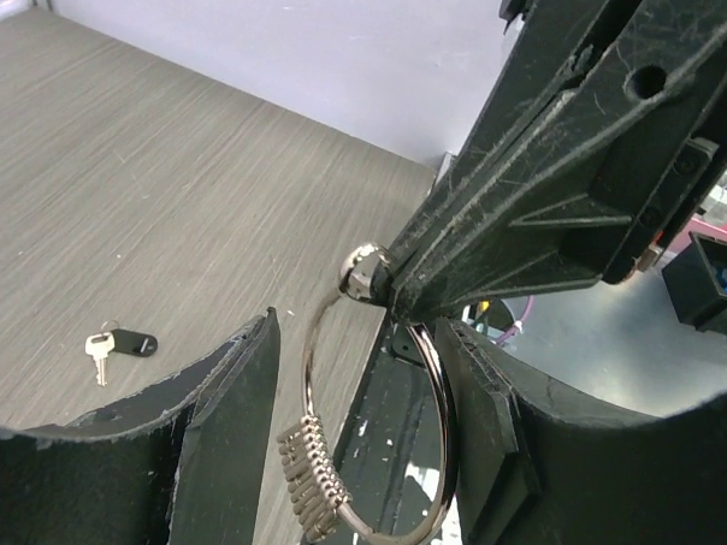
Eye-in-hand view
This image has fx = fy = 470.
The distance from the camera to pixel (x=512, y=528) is 8 centimetres.
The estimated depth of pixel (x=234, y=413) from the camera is 10 centimetres.
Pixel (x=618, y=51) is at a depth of 11 centimetres.
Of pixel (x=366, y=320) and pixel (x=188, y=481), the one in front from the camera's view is pixel (x=188, y=481).
